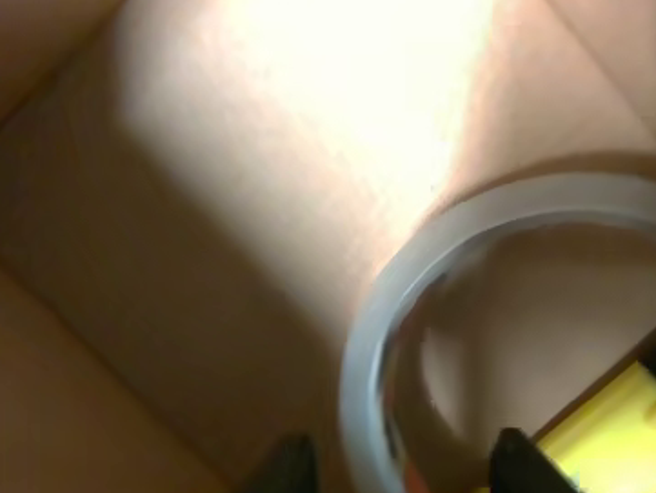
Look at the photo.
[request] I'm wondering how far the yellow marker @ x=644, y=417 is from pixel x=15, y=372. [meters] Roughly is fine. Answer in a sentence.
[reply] Pixel x=15, y=372 and the yellow marker @ x=644, y=417 are 0.13 meters apart.
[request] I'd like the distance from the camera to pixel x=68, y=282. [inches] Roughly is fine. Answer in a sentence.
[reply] Pixel x=68, y=282 appears at a camera distance of 6 inches.
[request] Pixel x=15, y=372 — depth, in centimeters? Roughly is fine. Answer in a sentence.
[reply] Pixel x=15, y=372 has a depth from the camera of 13 centimeters.
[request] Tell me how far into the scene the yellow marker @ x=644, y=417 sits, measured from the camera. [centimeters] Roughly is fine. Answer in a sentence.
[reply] The estimated depth of the yellow marker @ x=644, y=417 from the camera is 12 centimeters.
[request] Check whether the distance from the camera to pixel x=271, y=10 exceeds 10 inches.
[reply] no
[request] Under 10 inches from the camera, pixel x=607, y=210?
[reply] yes
